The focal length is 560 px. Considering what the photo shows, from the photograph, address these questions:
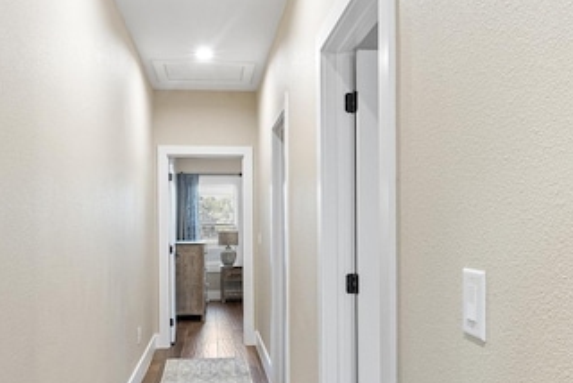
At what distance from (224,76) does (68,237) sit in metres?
3.26

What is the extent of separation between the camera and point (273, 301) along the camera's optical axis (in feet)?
14.8

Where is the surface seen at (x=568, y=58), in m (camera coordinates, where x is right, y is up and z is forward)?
(0.38, 0.18, 0.77)

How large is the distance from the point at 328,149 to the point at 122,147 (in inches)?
74.1

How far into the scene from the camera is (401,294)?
1392mm

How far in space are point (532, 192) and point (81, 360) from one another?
2.25 metres

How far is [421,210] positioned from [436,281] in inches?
6.7

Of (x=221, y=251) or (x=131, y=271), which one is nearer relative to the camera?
(x=131, y=271)

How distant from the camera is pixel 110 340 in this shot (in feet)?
10.5

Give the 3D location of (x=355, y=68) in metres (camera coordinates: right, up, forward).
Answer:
(0.29, 0.52, 2.44)

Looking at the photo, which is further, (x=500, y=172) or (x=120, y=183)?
(x=120, y=183)

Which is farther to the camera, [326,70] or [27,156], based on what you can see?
[326,70]

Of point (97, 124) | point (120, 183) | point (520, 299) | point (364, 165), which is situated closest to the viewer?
point (520, 299)

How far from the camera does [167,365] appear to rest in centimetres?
486

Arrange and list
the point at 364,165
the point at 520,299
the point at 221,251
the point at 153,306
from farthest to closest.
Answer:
the point at 221,251, the point at 153,306, the point at 364,165, the point at 520,299

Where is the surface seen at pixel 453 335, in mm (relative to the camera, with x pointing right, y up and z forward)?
(330, -287, 1112)

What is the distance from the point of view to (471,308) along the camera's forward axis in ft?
3.38

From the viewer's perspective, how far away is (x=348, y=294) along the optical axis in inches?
93.3

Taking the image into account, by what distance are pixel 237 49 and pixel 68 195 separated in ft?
8.31

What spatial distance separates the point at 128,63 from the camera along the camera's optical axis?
407 cm

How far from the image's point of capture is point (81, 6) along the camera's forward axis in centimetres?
265

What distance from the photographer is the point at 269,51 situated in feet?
15.0

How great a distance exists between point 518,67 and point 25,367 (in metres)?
1.66
